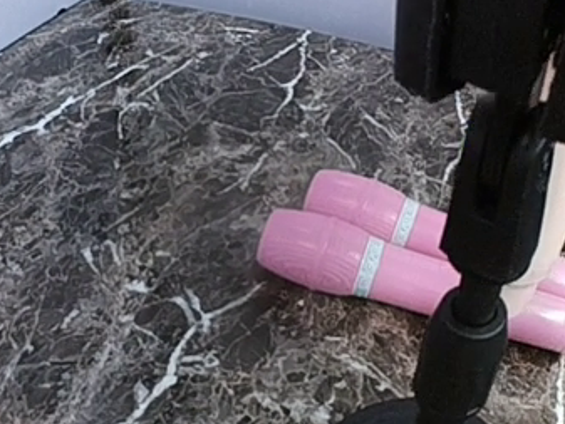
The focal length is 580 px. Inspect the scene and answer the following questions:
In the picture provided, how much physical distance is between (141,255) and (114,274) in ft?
0.074

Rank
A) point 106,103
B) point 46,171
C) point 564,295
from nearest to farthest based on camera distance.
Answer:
point 564,295 → point 46,171 → point 106,103

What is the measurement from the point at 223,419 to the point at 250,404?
1.7cm

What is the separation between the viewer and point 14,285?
1.103 ft

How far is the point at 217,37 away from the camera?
598mm

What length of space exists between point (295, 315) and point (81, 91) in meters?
0.313

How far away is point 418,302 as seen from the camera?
32.8 cm

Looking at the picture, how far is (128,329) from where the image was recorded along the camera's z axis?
0.322 m

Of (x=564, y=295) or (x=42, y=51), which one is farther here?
(x=42, y=51)

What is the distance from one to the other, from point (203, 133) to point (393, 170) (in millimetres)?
156

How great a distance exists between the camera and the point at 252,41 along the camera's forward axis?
59.7 cm

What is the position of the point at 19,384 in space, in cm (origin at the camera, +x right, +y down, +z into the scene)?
(-14.4, 9.7, 28.6)

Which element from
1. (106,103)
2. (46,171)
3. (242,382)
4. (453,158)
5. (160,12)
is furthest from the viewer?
(160,12)

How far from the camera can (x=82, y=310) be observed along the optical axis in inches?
12.94

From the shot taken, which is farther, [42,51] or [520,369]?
[42,51]

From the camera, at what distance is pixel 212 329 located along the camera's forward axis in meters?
0.327

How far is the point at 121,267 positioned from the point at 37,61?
31.5 cm

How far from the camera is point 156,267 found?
1.177 ft

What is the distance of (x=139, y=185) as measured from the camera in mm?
416

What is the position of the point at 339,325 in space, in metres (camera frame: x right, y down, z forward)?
(0.034, 0.067, 0.334)

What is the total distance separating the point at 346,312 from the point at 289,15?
18.73 inches

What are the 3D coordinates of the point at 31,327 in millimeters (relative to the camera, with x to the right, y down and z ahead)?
(-148, 70, 315)

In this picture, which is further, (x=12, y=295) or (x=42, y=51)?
(x=42, y=51)
